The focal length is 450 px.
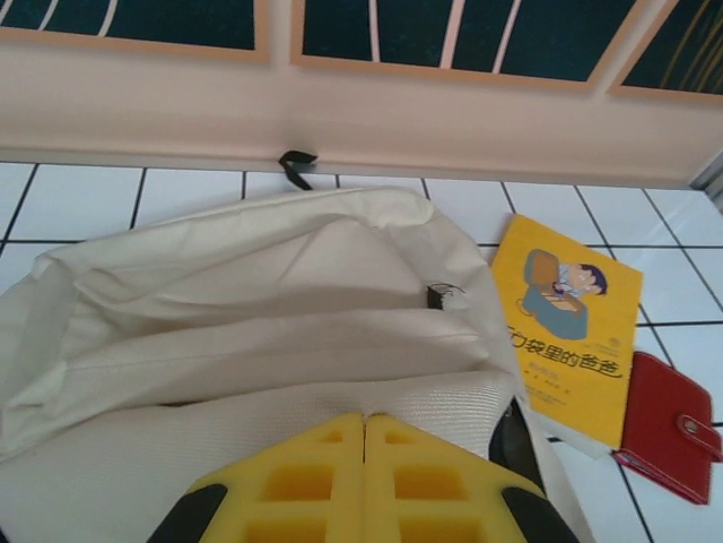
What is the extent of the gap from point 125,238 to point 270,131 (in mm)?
204

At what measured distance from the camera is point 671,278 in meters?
0.487

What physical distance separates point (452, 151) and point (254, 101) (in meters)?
0.235

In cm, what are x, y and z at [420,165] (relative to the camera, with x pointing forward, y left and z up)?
(53.8, -7.4, 13.0)

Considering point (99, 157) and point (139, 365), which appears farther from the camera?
point (99, 157)

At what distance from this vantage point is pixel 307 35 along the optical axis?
40.8 cm

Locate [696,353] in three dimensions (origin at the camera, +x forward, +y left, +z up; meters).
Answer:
(0.432, -0.329, -0.078)

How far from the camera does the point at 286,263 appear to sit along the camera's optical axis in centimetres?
36.0

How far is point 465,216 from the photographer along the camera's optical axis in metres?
0.490

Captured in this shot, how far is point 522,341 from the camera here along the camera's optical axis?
1.281ft

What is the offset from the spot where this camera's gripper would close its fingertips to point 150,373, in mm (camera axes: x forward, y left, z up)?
(148, 115, -20)

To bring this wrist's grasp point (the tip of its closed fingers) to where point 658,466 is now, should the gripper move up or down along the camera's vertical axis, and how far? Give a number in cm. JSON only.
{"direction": "down", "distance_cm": 11.5}

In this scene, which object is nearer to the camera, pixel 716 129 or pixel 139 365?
pixel 139 365

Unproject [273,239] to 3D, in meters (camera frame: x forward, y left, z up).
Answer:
(0.391, 0.075, 0.030)

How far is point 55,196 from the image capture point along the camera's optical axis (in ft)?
1.373

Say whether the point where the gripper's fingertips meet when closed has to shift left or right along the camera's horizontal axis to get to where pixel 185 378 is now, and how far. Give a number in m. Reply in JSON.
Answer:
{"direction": "left", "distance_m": 0.094}

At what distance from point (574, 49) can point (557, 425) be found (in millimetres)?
365

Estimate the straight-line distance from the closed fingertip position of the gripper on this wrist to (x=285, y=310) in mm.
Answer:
261

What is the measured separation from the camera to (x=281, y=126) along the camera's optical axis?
0.481 meters

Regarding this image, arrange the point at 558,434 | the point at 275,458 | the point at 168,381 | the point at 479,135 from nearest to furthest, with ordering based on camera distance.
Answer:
the point at 275,458, the point at 168,381, the point at 558,434, the point at 479,135

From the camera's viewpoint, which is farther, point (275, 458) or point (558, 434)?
point (558, 434)

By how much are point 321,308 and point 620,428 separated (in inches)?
9.95

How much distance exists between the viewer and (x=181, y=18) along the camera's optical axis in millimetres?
383

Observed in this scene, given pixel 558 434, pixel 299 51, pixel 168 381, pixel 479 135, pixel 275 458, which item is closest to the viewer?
pixel 275 458

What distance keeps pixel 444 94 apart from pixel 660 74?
24.0 cm

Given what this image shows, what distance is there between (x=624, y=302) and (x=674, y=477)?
0.519 ft

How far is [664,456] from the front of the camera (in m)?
0.348
